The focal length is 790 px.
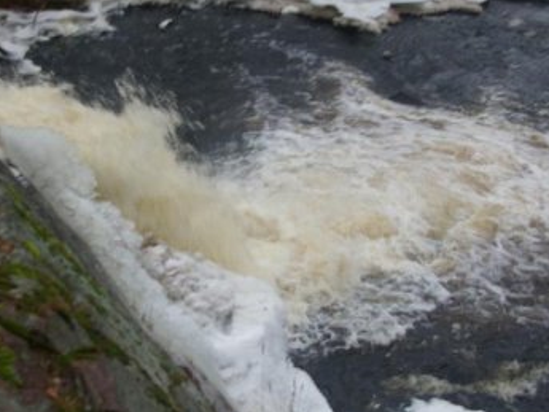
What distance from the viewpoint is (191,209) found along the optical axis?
729cm

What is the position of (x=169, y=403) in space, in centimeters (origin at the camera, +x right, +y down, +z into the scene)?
(-48, 89, 358)

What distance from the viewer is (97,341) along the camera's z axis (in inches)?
133

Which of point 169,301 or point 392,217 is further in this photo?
point 392,217

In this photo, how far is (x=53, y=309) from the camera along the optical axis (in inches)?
128

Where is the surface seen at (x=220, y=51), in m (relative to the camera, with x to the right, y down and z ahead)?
(-0.84, -2.38, 12.04)

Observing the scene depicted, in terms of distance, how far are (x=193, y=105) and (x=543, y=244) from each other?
4.62 m

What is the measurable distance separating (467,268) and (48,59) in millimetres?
6218

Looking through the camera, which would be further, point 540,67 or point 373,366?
point 540,67

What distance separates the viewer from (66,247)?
14.6ft

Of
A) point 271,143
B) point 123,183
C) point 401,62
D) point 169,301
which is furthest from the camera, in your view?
point 401,62

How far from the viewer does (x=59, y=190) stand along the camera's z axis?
6.52 m

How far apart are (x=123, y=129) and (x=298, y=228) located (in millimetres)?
2368

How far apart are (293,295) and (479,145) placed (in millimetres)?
4126

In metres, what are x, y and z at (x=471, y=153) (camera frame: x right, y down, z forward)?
(2.35, -0.64, 9.76)

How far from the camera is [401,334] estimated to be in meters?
6.81

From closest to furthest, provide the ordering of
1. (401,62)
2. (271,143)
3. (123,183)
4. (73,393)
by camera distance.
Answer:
(73,393) → (123,183) → (271,143) → (401,62)

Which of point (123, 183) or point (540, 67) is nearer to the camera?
point (123, 183)

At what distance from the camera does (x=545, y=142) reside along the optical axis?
1035 cm

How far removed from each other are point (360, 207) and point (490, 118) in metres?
3.60

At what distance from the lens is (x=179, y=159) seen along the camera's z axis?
8725mm

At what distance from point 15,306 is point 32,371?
1.23 feet

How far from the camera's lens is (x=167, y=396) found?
3.65 m
